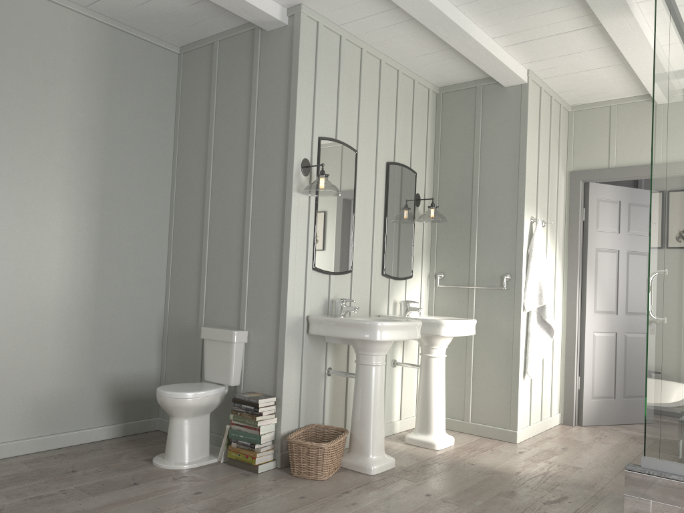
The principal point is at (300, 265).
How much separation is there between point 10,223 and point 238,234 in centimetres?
134

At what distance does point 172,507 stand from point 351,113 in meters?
2.66

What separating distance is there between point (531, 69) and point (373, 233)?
1.75 m

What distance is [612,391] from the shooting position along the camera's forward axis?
5.15 metres

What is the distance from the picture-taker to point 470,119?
15.5 feet

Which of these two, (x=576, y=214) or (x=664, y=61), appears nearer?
(x=664, y=61)

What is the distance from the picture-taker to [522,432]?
4.40m

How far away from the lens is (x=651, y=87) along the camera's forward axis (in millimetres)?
4400

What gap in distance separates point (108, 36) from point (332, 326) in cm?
241

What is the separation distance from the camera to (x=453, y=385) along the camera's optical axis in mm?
4680

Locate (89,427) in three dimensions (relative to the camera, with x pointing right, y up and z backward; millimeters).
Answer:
(-1367, -1050, -3824)

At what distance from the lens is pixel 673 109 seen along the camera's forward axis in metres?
2.21

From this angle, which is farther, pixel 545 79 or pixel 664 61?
pixel 545 79

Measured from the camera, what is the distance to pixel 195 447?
11.4 feet

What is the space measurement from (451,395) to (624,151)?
2498mm

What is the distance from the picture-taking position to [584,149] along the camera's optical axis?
5119 millimetres

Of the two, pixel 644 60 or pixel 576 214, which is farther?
pixel 576 214

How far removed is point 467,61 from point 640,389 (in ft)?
10.8

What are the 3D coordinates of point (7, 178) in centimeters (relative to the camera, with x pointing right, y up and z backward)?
(-169, 51, -341)

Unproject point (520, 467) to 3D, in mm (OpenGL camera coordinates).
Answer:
(1387, -1275, -3736)

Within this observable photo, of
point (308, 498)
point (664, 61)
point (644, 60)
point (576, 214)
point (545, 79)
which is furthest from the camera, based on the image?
point (576, 214)

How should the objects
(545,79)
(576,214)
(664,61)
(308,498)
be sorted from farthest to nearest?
(576,214) > (545,79) > (308,498) > (664,61)

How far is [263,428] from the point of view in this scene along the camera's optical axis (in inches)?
134
